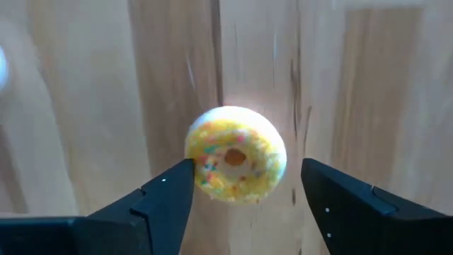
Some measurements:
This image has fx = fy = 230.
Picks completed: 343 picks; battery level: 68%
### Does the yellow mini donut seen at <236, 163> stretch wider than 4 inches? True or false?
False

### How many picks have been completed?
You have completed 343 picks.

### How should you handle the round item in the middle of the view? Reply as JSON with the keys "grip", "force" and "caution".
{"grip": "close both fingers on opposite outer sides", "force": "light", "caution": "avoid squashing it or rubbing its decorated top"}

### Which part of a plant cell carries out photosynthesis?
The chloroplast

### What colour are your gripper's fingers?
Black or very dark grey

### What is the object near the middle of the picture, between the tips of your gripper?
It is a small donut, or a toy one, with sprinkles on top.

